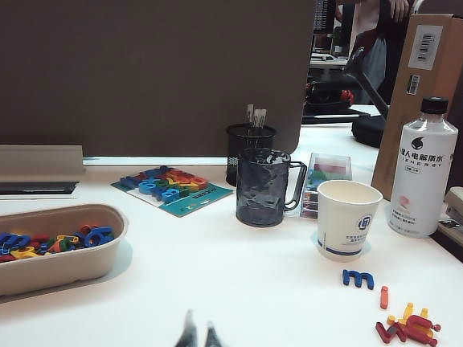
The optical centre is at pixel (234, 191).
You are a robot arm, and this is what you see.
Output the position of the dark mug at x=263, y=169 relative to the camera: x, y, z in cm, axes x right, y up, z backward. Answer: (3.9, 3.0, -49.1)
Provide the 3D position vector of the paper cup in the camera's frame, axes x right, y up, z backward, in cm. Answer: (12.7, -3.2, -42.7)
